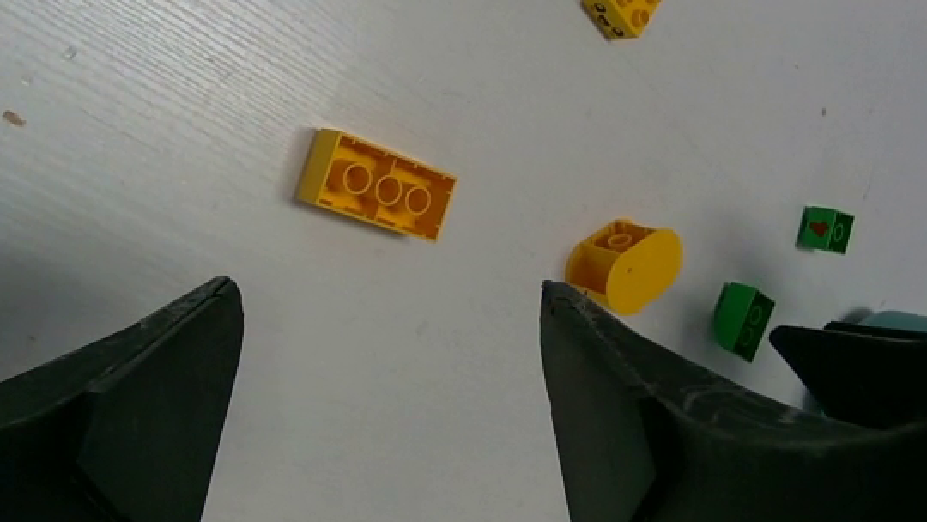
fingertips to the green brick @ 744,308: 389 mm
